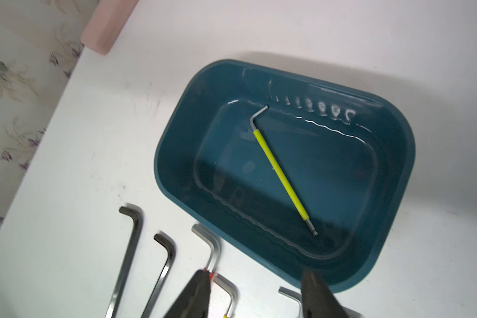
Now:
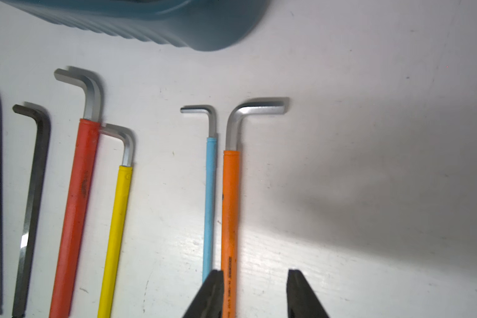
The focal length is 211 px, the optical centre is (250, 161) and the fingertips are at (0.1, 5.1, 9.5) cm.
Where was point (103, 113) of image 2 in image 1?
[217, 265]
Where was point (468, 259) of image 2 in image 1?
out of view
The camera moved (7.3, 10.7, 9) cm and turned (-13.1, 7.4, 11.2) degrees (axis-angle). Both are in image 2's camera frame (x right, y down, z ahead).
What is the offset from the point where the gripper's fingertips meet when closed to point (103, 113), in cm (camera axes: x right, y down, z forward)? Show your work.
Same point in image 1: (217, 265)
Lens distortion: small, but non-square pixels can throw off triangulation
Depth by eye ≈ 18.6 cm
Right of the camera ≈ -13.0 cm
Down from the camera ≈ -4.0 cm
Offset = (right, down, depth) − fingertips = (-13.0, -4.0, 18.6) − (0.1, 5.1, 9.5) = (-13.1, -9.1, 9.1) cm
Between the fingers? no
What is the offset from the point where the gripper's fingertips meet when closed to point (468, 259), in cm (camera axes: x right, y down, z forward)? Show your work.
Same point in image 1: out of view, so can't triangulate
Depth by eye ≈ 12.3 cm
Right of the camera ≈ 12.8 cm
Down from the camera ≈ 5.3 cm
Offset = (right, down, depth) − fingertips = (12.8, 5.3, 12.3) − (0.1, 5.1, 9.5) = (12.7, 0.2, 2.8) cm
Between the fingers? no
